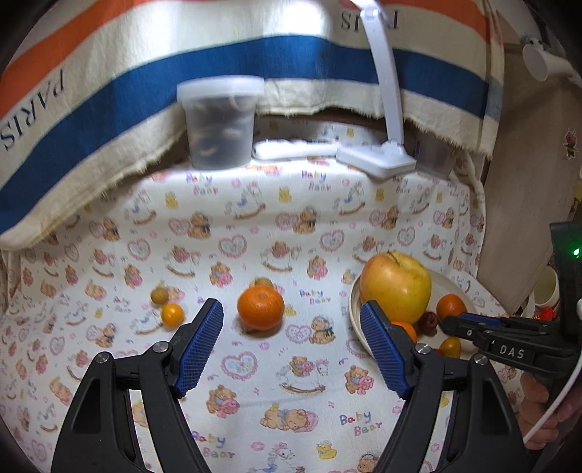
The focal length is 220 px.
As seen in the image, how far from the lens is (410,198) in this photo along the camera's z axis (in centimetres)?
29.9

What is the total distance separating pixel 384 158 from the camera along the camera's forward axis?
0.895 feet

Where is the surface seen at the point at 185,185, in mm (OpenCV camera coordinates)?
(-116, -64, 225)

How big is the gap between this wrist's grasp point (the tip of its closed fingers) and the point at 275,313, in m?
0.102

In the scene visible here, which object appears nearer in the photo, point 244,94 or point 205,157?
point 244,94

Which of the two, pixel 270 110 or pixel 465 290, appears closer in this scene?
pixel 270 110

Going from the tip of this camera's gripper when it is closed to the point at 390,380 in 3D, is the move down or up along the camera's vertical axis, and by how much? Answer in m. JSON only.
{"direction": "down", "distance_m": 0.018}

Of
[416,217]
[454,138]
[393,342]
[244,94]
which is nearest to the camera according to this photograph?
[393,342]

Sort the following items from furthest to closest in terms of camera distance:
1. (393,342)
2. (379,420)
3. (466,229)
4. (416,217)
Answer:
(466,229)
(416,217)
(379,420)
(393,342)

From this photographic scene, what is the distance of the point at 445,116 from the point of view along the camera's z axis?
0.214 m

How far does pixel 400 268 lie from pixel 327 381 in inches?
5.46

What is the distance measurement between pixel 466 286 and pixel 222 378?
1.437 ft

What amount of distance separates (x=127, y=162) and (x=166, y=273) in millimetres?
156

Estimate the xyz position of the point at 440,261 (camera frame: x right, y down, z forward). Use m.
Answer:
(0.265, 0.032, 0.327)

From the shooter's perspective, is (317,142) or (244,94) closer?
(244,94)

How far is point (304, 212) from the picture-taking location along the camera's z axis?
0.274m

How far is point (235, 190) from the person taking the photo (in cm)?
24.0

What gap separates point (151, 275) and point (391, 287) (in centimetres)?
29.9

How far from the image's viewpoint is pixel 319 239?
0.299 meters

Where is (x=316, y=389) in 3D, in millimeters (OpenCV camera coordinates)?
(26, 139, 180)

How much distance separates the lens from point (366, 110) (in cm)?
29.9

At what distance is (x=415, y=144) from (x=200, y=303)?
0.419 metres

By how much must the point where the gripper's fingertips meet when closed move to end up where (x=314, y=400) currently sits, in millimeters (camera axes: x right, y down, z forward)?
(23, 111, 39)

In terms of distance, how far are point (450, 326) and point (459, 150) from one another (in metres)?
0.356

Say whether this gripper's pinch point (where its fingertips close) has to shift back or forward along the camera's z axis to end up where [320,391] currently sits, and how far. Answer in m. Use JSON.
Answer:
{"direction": "forward", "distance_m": 0.047}

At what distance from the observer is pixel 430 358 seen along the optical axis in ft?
0.204

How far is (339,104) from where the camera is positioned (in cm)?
31.4
